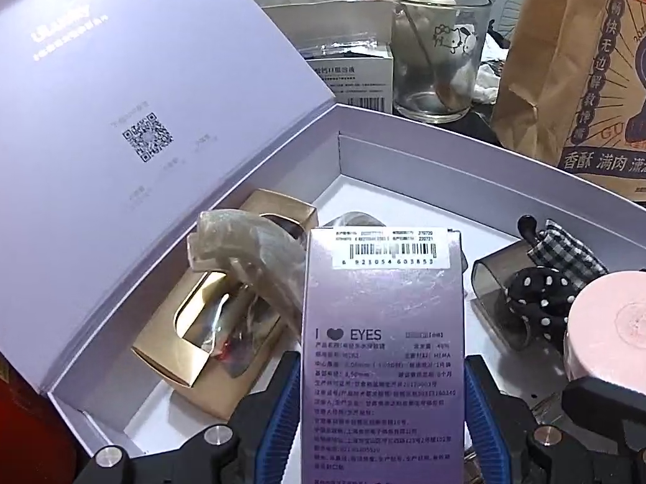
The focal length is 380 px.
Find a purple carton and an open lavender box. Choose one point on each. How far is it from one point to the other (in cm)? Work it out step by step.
Purple carton: pixel (383, 365), depth ≈ 11.1 cm
Open lavender box: pixel (512, 166), depth ≈ 19.6 cm
Gap across the image ≈ 11.0 cm
Depth gap = 19.6 − 11.1 = 8.5 cm
Straight-line distance = √(gap across the image² + depth gap²) = √(11.0² + 8.5²) = 13.9 cm
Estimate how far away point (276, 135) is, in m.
0.190
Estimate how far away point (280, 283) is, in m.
0.128
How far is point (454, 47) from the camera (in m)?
0.306
